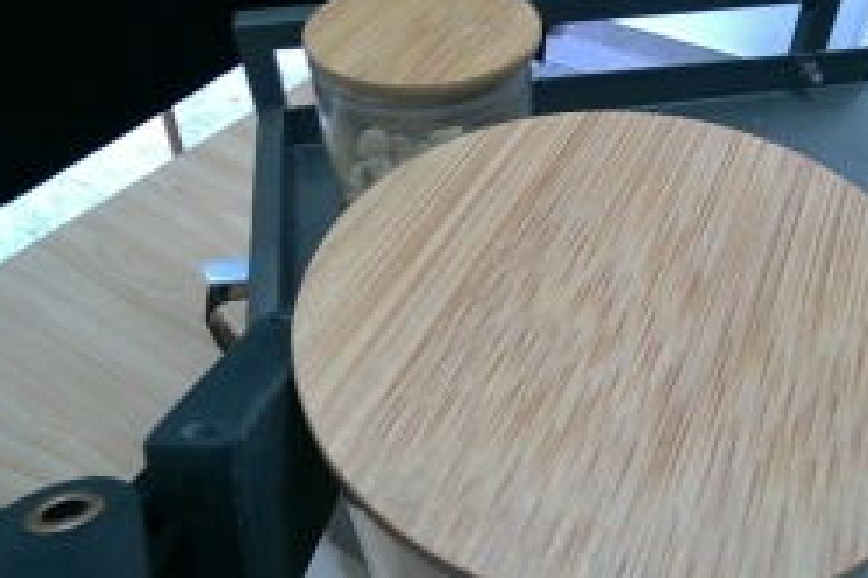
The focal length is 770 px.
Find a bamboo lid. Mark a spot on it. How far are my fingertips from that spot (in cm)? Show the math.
Where the fingertips would meet: at (591, 348), depth ≈ 11.2 cm
Bamboo lid: at (421, 36), depth ≈ 19.9 cm
Ahead = object depth − fingertip depth = 19.9 − 11.2 = 8.7 cm
Right of the fingertips ≈ -3.7 cm
Down from the fingertips ≈ -7.6 cm
Total distance = √(ahead² + right² + down²) = √(8.7² + (-3.7)² + (-7.6)²) = 12.1 cm
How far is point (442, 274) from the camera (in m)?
0.064
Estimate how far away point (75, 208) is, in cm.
149.5
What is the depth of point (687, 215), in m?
0.069
